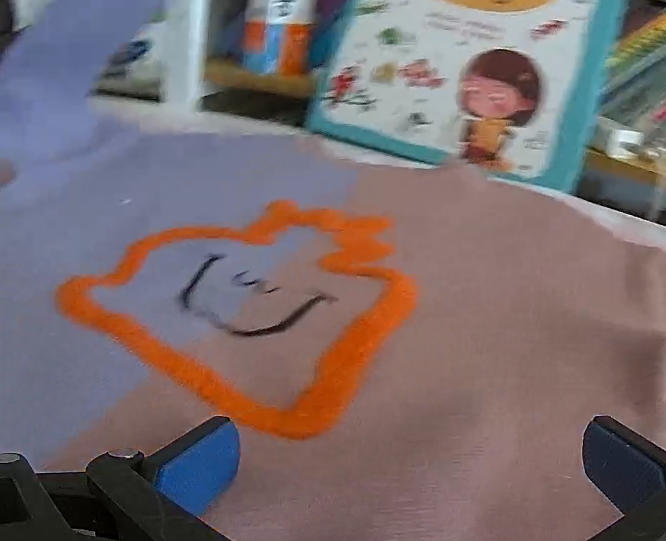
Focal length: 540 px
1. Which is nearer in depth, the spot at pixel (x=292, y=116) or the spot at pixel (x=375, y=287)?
the spot at pixel (x=375, y=287)
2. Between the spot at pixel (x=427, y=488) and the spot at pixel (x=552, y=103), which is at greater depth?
the spot at pixel (x=552, y=103)
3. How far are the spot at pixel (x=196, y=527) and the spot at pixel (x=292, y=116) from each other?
54.3 centimetres
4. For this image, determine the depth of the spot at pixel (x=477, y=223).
31.8 centimetres
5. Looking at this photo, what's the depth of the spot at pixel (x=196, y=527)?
6.7 centimetres
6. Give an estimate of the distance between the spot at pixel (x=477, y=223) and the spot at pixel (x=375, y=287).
9.8 centimetres
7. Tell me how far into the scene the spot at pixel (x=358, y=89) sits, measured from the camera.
47.0 centimetres
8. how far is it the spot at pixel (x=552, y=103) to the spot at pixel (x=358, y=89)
17.2 centimetres
